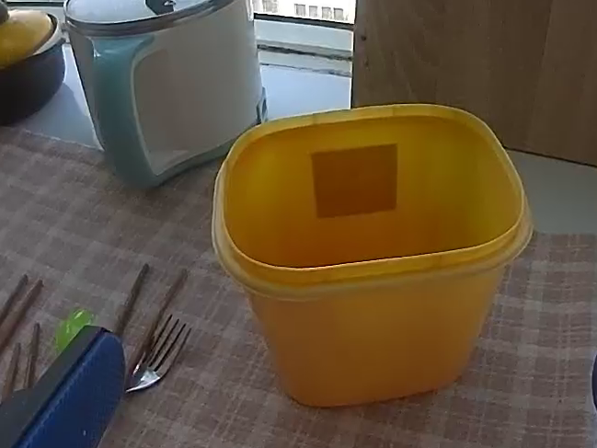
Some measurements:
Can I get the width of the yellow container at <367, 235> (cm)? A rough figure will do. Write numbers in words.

Thirteen centimetres

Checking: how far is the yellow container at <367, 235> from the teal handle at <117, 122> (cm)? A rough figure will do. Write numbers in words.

Twenty-one centimetres

